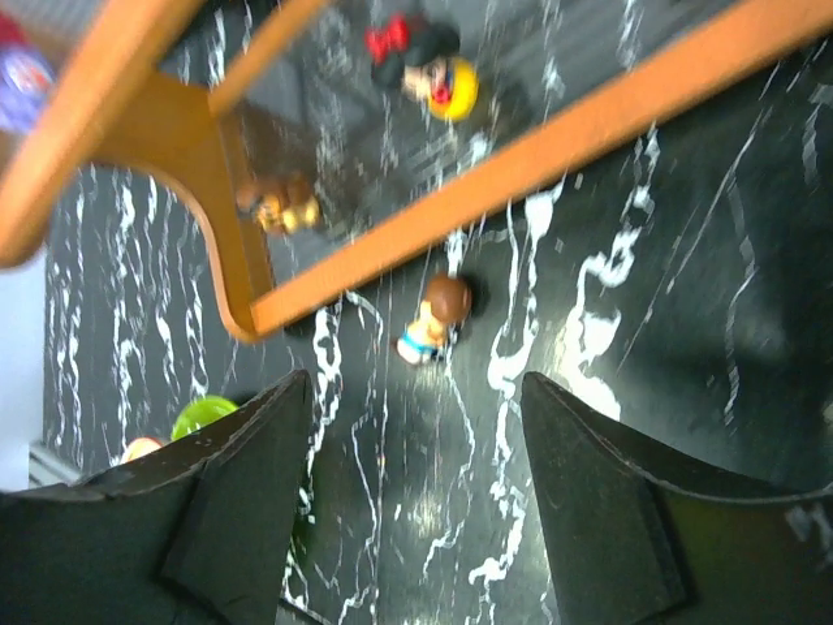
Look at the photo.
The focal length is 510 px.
> Any idea how wide the small brown-headed toy at (x=281, y=205) is? Use a full sentence.
The small brown-headed toy at (x=281, y=205) has a width of 3.8cm.
> Calculate the distance from the brown-haired figurine at (x=447, y=300) to the small brown-headed toy at (x=281, y=205). Use a full sentence.
In the real scene, the brown-haired figurine at (x=447, y=300) and the small brown-headed toy at (x=281, y=205) are separated by 10.4cm, point to point.
